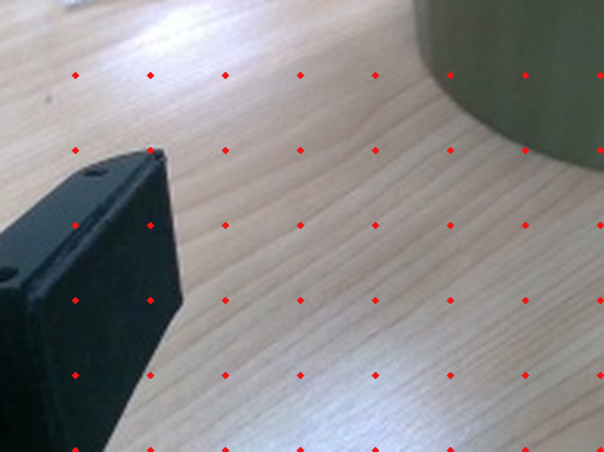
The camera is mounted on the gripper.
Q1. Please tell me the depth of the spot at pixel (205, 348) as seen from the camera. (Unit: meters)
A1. 0.186

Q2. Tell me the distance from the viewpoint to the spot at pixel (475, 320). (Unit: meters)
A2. 0.178

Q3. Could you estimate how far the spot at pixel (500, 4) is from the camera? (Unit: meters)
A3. 0.179

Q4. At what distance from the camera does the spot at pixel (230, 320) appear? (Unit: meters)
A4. 0.190

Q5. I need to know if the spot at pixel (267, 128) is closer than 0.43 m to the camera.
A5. Yes

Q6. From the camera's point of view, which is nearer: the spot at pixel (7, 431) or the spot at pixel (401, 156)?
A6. spot at pixel (7, 431)

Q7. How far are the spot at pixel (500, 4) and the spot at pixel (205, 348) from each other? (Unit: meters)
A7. 0.124

